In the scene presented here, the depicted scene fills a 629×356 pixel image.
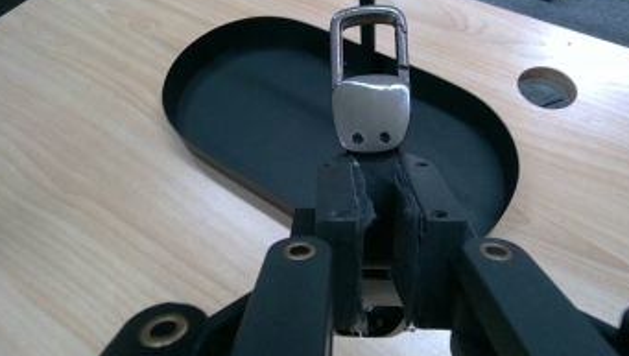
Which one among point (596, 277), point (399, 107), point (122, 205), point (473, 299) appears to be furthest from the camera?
point (122, 205)

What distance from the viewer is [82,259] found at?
0.302 meters

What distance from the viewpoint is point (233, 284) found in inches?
11.00

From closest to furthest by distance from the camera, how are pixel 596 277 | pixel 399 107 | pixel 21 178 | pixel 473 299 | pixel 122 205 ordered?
pixel 473 299
pixel 399 107
pixel 596 277
pixel 122 205
pixel 21 178

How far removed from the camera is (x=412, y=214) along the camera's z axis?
0.080m

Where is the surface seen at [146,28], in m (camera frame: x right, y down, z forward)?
(-0.177, -0.158, 0.428)

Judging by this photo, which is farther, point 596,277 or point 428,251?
point 596,277

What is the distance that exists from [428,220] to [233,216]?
0.805 ft

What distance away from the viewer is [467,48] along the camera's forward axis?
0.369 meters

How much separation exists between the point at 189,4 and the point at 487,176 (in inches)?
14.20

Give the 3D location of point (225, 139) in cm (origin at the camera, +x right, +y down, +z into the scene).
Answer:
(-7.4, -3.3, 34.2)

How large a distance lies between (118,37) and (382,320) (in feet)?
1.437

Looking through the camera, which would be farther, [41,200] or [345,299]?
[41,200]

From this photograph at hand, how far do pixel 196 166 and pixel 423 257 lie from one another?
28.1cm

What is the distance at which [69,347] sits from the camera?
271 millimetres

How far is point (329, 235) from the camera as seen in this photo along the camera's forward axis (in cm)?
7.8

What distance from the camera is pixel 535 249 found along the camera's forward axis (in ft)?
0.880

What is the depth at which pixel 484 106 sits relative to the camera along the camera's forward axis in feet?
0.968

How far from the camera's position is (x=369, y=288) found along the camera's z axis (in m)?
0.093

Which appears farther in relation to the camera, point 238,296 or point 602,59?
point 602,59

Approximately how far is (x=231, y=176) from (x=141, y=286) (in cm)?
9.8

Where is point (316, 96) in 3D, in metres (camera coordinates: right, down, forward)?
(0.002, -0.072, 0.354)

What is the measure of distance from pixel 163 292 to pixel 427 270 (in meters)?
0.247
